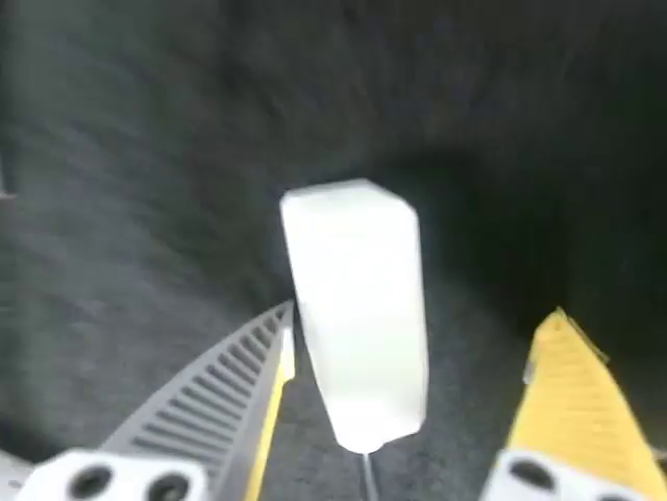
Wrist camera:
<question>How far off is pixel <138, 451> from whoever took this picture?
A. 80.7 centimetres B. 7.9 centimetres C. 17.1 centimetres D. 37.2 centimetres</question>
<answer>B. 7.9 centimetres</answer>
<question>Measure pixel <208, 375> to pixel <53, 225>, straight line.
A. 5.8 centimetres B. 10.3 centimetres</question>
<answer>A. 5.8 centimetres</answer>
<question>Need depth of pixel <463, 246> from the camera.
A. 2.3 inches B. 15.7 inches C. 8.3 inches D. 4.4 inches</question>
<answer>D. 4.4 inches</answer>
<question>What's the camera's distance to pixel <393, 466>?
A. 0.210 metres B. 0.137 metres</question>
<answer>B. 0.137 metres</answer>
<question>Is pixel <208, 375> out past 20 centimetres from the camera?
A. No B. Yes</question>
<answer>A. No</answer>
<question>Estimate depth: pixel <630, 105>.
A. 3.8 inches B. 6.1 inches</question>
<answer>A. 3.8 inches</answer>
